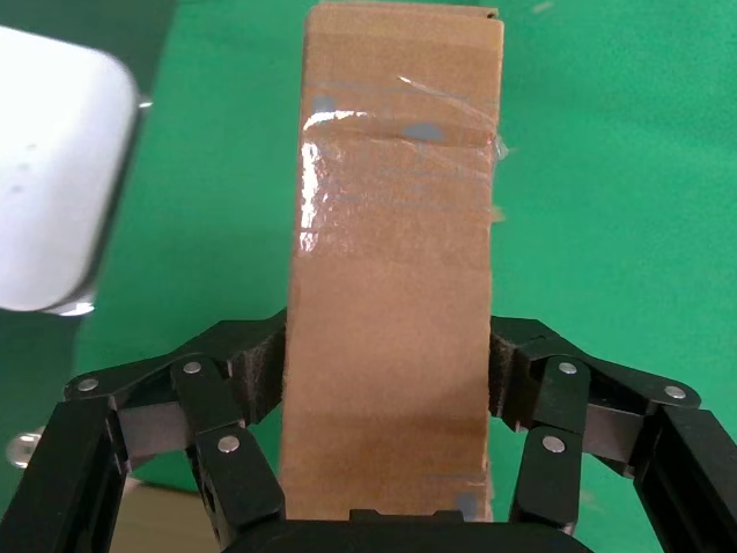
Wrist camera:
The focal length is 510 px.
The distance of pixel <359, 347> from the box at <392, 277> is about 1.9cm.
Seen from the camera, the box at <392, 277> lies at a depth of 12.6cm.
Pixel <369, 299> lies at roughly 12.5cm from the camera.
The range from the camera to pixel <380, 426> is 12.5cm.
Pixel <359, 347> lies at roughly 12.5cm from the camera.
In this image, the depth of pixel <422, 396> is roughly 12.6cm.
The vector from pixel <369, 299> to pixel <465, 347> has a length of 2.7cm.
Pixel <396, 311> appears at a camera distance of 12.6cm.
